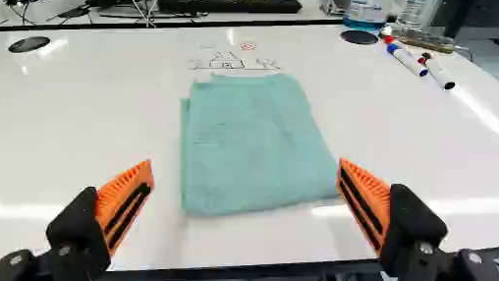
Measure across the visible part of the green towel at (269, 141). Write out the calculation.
True span: about 19.1 cm
Edge pixels: (180, 146), (323, 139)
Span in pixels = sqrt((323 - 180)^2 + (146 - 139)^2) = 143 px
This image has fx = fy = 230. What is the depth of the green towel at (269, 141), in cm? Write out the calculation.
Depth = focal length * true span / span in pixels = 230 * 19.1 / 143 = 30.7 cm
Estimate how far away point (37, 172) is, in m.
0.278
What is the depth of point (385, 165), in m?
0.290
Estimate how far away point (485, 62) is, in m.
2.023
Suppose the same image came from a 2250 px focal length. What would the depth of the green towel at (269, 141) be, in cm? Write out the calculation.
Depth = focal length * true span / span in pixels = 2250 * 19.1 / 143 = 300.5 cm
